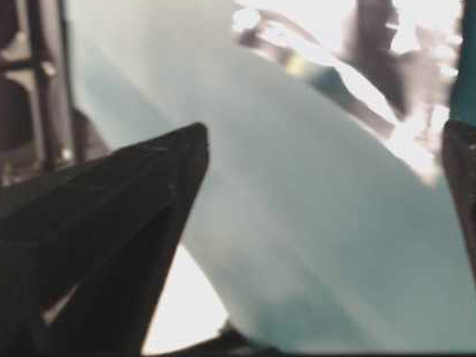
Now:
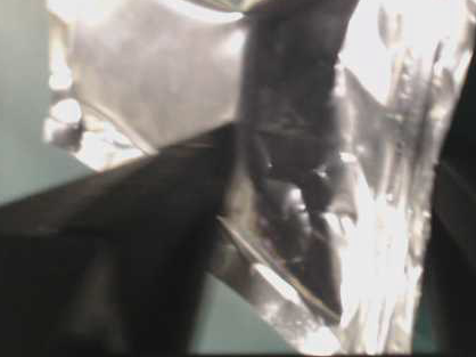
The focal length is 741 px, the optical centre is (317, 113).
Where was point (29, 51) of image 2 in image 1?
out of view
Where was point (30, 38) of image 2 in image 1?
out of view
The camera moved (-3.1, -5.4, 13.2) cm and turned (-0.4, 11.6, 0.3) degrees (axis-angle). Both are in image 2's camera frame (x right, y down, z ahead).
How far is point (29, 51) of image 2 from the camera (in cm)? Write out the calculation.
Match in image 1: out of view, so can't triangulate
Depth ~ 31.9 cm
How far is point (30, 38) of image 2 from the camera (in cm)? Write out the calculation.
Match in image 1: out of view, so can't triangulate
Depth ~ 31.5 cm
